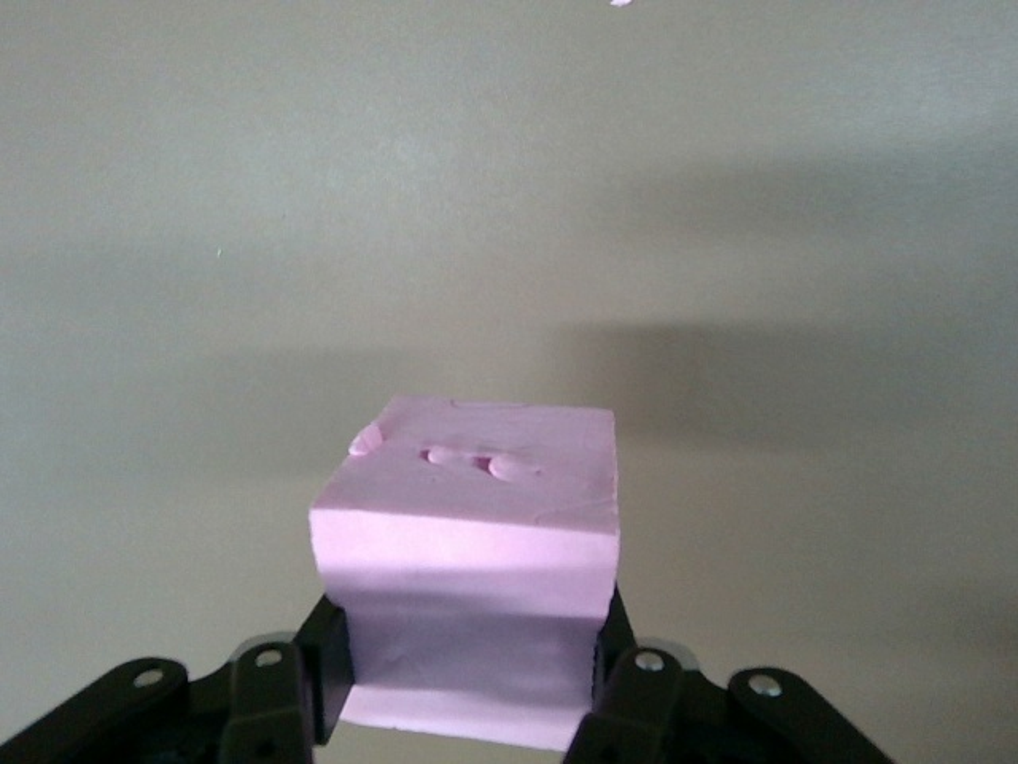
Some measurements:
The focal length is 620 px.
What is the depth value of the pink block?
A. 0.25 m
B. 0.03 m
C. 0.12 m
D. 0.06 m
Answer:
C
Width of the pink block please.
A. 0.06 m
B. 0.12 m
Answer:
A
